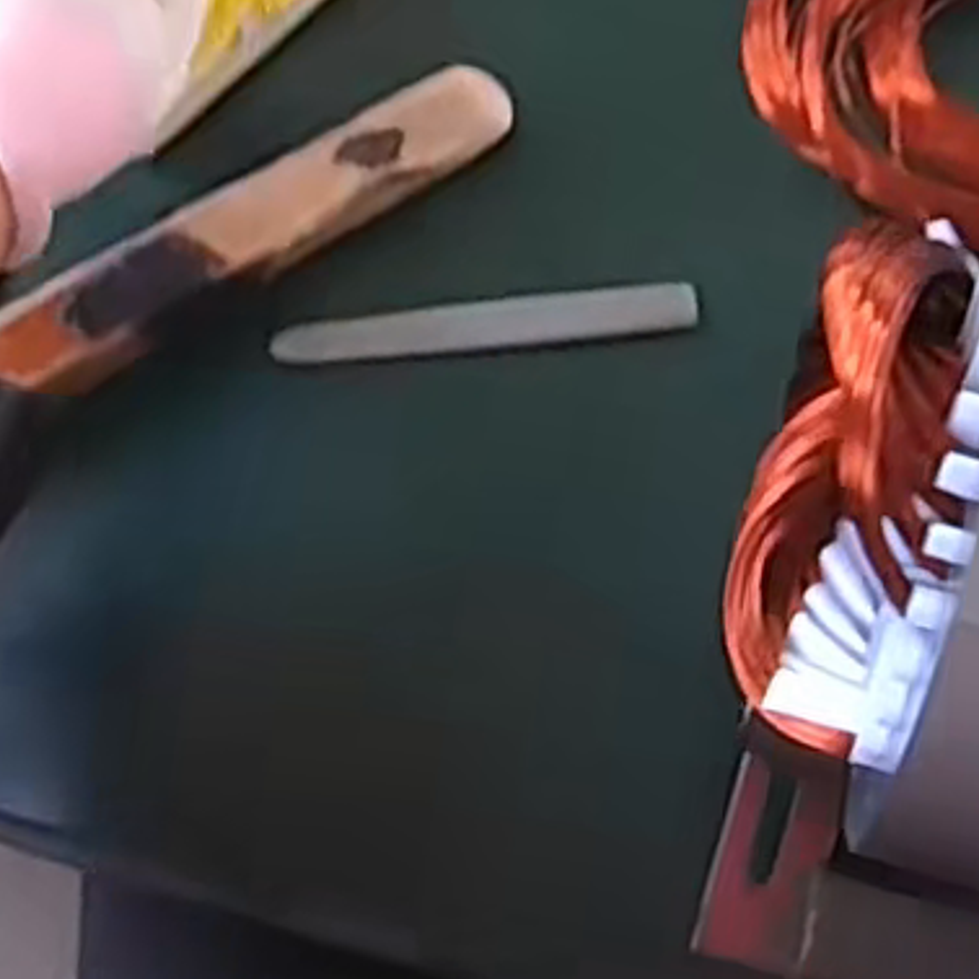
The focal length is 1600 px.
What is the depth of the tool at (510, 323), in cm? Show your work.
Edges: (268, 344), (698, 306)
Real size across the line of sight ≈ 13.7 cm
Size in the image = √((698 - 268)² + (344 - 306)²) = 432 px
Depth = focal length × real size / size in the image = 1600 × 13.7 / 432 = 50.7 cm
